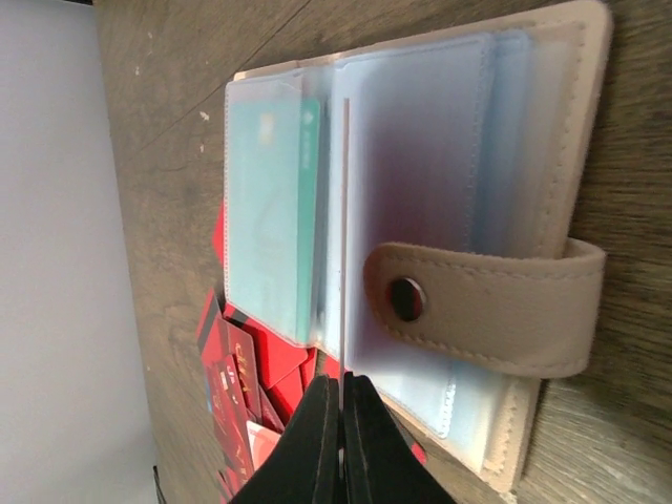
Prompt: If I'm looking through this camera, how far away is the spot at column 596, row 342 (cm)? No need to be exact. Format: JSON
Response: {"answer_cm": 8}

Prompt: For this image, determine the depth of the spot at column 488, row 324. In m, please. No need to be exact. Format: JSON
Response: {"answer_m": 0.07}

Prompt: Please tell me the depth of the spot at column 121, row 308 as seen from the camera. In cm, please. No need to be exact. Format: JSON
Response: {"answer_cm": 63}

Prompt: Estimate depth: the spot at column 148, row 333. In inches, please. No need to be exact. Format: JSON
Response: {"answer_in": 20}

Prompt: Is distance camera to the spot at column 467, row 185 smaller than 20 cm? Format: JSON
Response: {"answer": true}

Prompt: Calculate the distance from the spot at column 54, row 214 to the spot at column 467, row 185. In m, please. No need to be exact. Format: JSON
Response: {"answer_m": 0.64}

